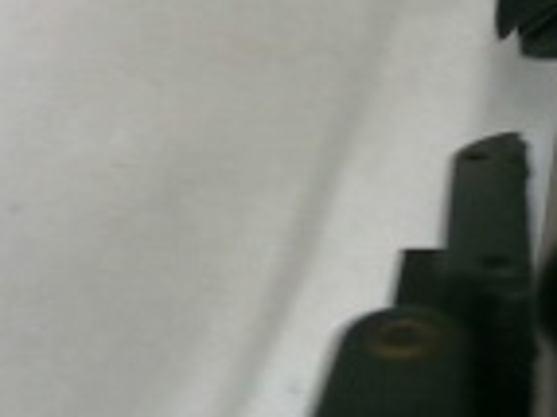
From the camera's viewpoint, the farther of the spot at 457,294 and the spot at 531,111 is the spot at 531,111.
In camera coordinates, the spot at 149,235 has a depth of 6.2 inches.
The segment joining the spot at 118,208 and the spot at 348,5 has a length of 2.1 inches.
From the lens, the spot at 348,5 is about 6.1 inches away.
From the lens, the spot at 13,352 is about 6.2 inches away.
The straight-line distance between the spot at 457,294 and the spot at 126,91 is 3.8 inches.
